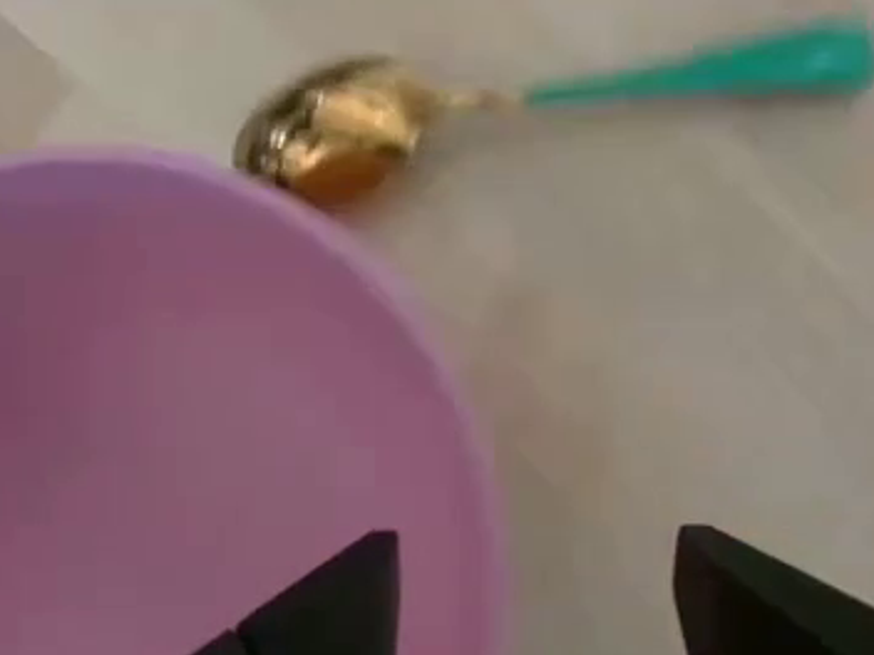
distance left right from fingers to the spoon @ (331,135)?
(A) 41 millimetres to the right (B) 41 millimetres to the left
B
Is the bowl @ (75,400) left or right of the robot hand?
(A) right (B) left
B
In the direction the gripper is pointing, how far off is the bowl?
(A) 73 millimetres (B) 43 millimetres
A
As viewed from the wrist camera, by how much is the spoon above or below the gripper's line?
(A) 52 millimetres up (B) 52 millimetres down
A
